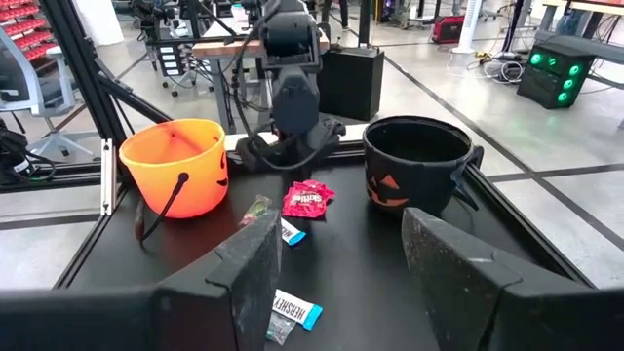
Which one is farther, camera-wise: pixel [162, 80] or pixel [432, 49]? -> pixel [432, 49]
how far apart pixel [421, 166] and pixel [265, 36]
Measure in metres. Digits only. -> 0.29
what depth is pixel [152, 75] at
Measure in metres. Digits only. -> 3.97
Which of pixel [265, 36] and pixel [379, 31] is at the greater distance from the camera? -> pixel [379, 31]
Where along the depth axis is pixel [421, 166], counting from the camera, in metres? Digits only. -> 0.46
